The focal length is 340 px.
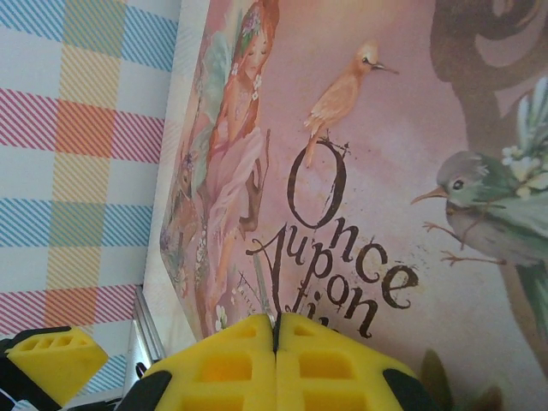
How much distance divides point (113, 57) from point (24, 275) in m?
0.421

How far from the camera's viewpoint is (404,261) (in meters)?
0.073

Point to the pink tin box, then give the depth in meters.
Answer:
(368, 128), 0.084 meters

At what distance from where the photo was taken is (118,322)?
2.370 ft

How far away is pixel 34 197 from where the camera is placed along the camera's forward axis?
1.894 feet

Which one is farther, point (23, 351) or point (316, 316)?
point (23, 351)

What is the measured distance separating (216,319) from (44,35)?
0.589m

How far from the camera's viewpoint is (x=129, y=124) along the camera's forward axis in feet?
2.035

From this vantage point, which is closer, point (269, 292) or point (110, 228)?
point (269, 292)

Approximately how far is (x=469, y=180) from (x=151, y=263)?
611mm

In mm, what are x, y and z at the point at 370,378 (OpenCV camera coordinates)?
(18, 31, 61)

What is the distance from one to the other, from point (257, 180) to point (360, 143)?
2.04 inches

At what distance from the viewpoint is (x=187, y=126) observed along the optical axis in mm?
199

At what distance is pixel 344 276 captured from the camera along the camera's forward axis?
88 mm

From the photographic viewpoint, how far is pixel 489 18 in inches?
2.38

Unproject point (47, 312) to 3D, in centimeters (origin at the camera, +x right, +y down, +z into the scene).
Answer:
(-42.9, 20.5, 64.3)

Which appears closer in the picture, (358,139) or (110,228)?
(358,139)

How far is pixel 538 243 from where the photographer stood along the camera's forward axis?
52 mm
